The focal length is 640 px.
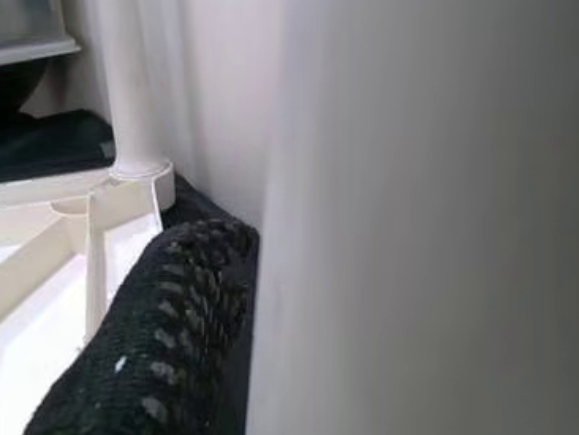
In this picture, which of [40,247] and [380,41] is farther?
[40,247]

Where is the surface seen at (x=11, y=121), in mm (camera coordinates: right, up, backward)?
(-340, 118, -776)

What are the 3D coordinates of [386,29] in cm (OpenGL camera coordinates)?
(0.7, 1.4, -4.6)

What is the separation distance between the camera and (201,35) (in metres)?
0.513

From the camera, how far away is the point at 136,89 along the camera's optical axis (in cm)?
51.9

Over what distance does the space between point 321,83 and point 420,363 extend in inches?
0.97

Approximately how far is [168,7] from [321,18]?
1.706 ft

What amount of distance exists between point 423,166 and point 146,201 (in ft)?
1.569

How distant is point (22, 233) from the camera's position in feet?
1.600

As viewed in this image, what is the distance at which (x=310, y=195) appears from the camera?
52mm

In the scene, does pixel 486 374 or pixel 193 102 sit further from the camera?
pixel 193 102

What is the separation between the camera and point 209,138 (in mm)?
548

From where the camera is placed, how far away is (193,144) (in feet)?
1.876

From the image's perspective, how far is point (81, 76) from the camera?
775 mm

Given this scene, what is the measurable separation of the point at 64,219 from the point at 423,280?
464 mm

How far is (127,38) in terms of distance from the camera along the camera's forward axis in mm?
500

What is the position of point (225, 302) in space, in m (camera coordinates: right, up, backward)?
(-0.008, -0.010, -0.078)

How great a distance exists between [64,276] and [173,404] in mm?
403

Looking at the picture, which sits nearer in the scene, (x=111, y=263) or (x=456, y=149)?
(x=456, y=149)

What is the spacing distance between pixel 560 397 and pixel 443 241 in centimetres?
1.8

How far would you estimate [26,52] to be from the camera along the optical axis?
72.3 cm
